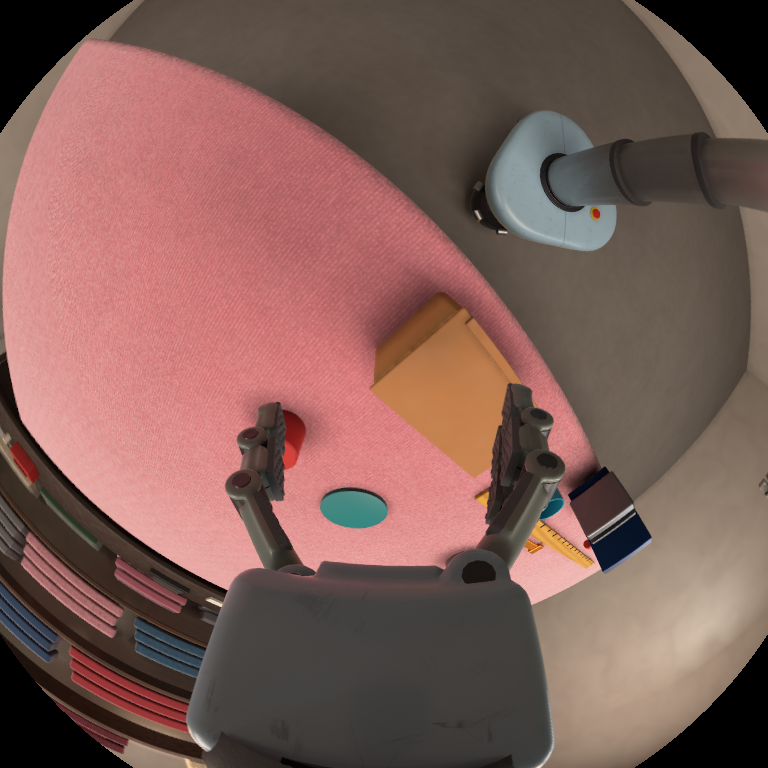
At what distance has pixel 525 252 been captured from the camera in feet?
2.966

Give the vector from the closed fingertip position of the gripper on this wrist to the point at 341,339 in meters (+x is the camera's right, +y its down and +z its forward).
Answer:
(-0.049, -0.066, 0.147)

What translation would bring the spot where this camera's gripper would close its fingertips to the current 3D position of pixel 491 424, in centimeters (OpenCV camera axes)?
(9.7, 1.9, 9.9)

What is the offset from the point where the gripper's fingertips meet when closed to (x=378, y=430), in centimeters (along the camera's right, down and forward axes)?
(-1.1, 4.1, 20.7)

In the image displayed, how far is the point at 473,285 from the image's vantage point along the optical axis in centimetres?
26.3

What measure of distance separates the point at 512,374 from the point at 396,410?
0.103 meters

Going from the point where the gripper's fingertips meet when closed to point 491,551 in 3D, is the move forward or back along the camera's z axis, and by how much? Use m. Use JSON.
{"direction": "back", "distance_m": 0.087}

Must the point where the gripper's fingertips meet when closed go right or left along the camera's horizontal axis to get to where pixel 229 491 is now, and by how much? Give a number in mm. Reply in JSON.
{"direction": "left", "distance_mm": 60}

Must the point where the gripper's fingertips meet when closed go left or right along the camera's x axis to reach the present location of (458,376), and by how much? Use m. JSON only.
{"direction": "right", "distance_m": 0.057}

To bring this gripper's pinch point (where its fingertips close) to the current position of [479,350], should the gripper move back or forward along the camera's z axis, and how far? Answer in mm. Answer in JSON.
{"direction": "forward", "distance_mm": 63}

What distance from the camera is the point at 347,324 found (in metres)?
0.283

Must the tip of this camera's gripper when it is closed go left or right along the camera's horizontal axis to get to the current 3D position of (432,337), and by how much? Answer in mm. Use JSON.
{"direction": "right", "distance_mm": 33}

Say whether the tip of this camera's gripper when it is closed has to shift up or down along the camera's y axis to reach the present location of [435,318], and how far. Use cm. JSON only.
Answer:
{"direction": "up", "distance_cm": 7.2}

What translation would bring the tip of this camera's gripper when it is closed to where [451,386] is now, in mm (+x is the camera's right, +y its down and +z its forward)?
(52, -16, 78)

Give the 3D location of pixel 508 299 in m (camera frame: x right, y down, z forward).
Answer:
(0.502, -0.341, 1.002)

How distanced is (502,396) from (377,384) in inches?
4.35

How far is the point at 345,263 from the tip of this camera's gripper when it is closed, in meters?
0.178

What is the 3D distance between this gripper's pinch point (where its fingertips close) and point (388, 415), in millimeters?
197

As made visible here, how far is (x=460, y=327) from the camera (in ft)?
0.650

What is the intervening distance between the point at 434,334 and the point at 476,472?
0.164 metres
